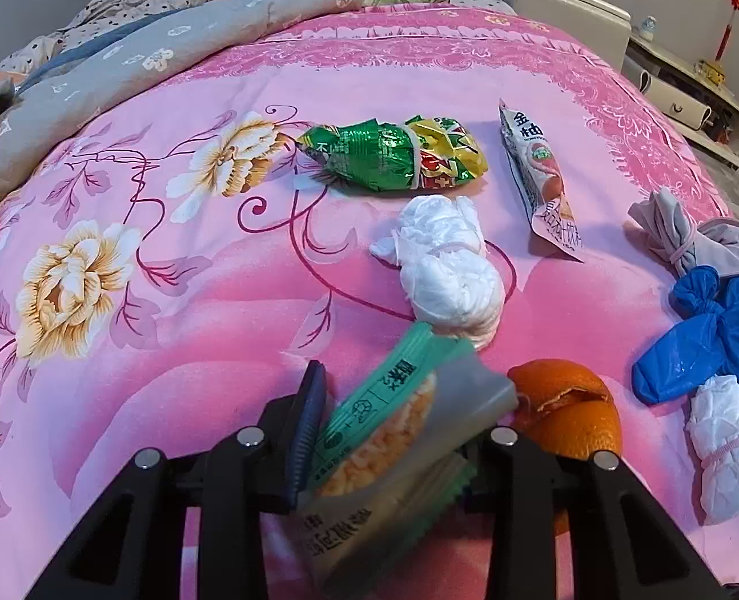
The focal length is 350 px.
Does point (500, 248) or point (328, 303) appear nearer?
point (328, 303)

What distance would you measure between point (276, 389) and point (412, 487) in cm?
7.1

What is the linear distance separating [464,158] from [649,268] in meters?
0.131

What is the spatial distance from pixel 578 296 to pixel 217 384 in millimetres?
167

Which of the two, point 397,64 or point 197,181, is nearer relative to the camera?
point 197,181

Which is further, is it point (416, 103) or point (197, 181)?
point (416, 103)

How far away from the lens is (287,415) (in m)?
0.089

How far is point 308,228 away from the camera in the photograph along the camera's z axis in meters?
0.178

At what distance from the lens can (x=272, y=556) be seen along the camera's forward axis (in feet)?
0.291

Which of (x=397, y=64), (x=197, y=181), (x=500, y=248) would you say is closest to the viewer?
(x=500, y=248)

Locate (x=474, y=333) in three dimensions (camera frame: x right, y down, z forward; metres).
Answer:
(0.038, 0.012, 0.123)

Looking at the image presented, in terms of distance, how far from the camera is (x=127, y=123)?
26.3 centimetres

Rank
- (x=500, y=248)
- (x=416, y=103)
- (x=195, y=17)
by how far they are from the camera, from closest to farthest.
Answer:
(x=500, y=248), (x=416, y=103), (x=195, y=17)

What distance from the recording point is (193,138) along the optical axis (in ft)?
0.775

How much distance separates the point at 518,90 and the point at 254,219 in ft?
0.909

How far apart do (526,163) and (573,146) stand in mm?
78

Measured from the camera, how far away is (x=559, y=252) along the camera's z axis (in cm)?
16.9

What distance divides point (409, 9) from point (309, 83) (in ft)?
1.312

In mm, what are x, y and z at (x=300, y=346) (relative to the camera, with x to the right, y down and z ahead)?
(-28, 19, 139)

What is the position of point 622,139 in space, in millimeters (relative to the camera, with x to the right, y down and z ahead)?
(231, -144, 233)

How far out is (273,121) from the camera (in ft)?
0.769

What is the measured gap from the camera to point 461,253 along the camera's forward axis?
0.125 metres

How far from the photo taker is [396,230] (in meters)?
0.165
